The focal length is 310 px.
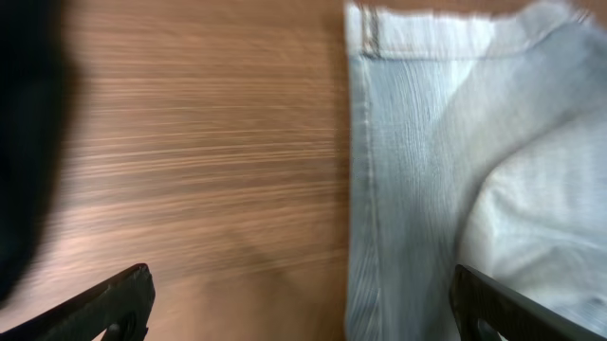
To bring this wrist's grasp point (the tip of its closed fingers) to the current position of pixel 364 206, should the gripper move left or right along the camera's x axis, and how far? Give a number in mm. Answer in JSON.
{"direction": "right", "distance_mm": 40}

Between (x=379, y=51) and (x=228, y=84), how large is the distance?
0.108 m

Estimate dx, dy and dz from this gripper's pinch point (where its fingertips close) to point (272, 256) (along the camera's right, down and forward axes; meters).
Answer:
(-0.017, 0.015, 0.081)

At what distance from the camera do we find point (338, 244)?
18.8 cm

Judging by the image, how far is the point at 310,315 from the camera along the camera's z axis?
0.177m

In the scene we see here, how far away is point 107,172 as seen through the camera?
0.158m

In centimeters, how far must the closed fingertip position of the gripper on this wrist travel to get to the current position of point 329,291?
9.6

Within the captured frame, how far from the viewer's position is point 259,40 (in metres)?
0.192

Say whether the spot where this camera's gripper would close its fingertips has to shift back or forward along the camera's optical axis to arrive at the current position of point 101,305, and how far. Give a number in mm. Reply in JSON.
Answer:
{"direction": "back", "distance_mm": 23}

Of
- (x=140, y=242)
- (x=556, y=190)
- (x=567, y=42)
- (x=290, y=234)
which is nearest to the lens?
(x=140, y=242)

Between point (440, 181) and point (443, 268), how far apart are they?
0.059 meters

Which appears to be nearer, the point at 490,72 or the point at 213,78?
the point at 213,78

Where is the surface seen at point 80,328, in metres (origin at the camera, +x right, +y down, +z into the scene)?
(-0.048, 0.034, 0.066)

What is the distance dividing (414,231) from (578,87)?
214mm

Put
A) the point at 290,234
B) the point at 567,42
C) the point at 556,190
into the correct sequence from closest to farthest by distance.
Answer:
the point at 290,234
the point at 556,190
the point at 567,42

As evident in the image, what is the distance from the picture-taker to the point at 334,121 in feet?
0.651

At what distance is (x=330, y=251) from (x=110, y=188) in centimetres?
12.6

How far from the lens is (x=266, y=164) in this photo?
0.182 meters

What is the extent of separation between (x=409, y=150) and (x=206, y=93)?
137 mm

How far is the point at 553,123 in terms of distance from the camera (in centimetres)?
25.4

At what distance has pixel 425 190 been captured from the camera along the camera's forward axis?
0.210m

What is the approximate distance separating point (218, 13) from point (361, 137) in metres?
0.118

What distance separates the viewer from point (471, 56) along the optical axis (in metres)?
0.239

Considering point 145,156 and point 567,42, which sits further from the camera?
point 567,42

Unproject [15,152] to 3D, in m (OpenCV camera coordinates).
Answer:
(-0.127, -0.008, 0.134)

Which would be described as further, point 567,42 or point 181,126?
point 567,42

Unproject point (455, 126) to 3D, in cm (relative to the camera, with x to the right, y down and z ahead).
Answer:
(11.2, -3.3, 22.5)
